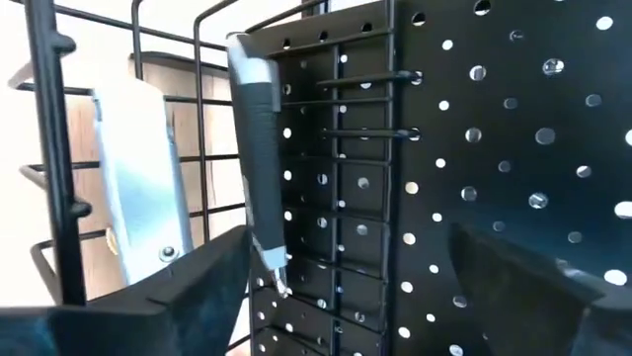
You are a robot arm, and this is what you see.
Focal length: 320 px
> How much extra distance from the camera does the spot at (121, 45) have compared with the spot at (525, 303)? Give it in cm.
9.5 cm
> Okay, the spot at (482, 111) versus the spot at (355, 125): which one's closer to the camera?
The spot at (482, 111)
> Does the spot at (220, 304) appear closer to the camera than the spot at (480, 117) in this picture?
Yes
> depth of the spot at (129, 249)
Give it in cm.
12.3 cm
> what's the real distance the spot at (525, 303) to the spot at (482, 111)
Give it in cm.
9.8 cm
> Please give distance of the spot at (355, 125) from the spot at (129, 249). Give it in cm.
12.2 cm
